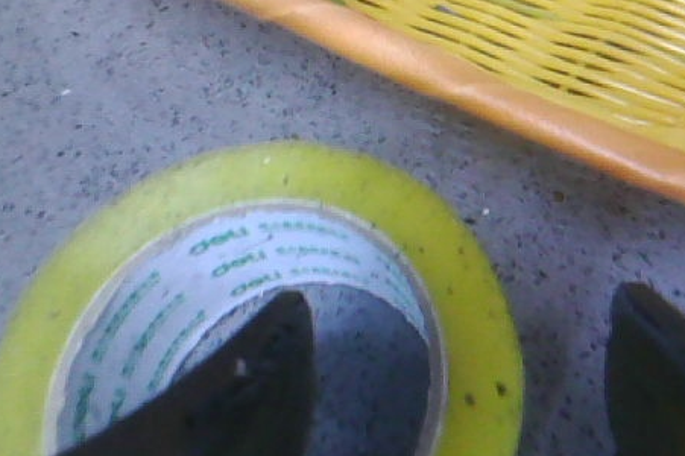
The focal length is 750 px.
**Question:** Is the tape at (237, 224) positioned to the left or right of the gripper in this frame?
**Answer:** Left.

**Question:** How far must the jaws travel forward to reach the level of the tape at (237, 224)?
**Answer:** 65 mm.

